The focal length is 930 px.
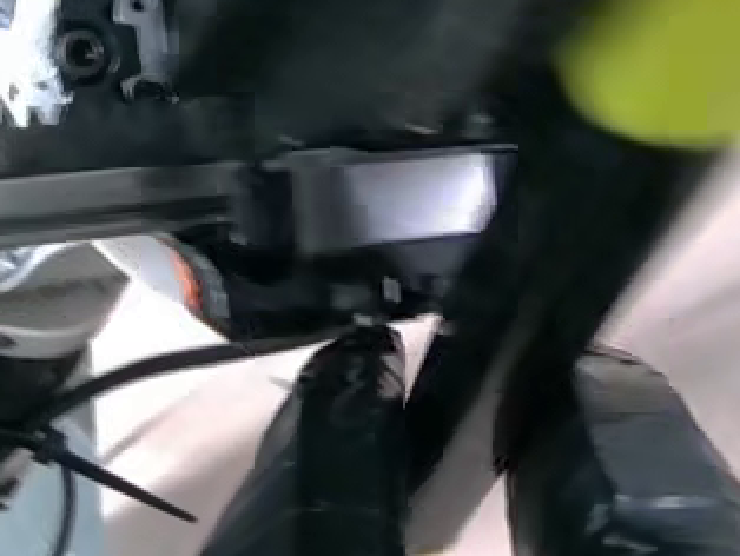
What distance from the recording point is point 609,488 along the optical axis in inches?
2.55

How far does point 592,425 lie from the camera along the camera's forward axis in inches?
2.78

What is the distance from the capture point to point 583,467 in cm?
6.8

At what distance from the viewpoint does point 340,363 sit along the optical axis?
83 millimetres

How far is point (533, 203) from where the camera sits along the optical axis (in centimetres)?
6.1

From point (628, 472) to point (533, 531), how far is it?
11 millimetres

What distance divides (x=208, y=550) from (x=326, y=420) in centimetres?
1.4

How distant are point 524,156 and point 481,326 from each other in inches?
0.57

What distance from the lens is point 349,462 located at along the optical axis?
6.9 cm

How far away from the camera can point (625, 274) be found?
0.209 feet

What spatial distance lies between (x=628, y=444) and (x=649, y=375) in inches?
0.43

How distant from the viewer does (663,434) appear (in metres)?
0.070

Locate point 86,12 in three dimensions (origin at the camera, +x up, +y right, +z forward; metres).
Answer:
(0.034, -0.037, 0.120)

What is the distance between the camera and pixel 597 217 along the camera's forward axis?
0.199 ft

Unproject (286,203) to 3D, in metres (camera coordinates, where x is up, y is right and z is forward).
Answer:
(0.008, -0.009, 0.101)

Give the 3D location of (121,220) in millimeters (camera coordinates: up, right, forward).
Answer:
(6, -26, 99)

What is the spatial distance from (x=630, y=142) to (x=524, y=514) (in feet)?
0.107
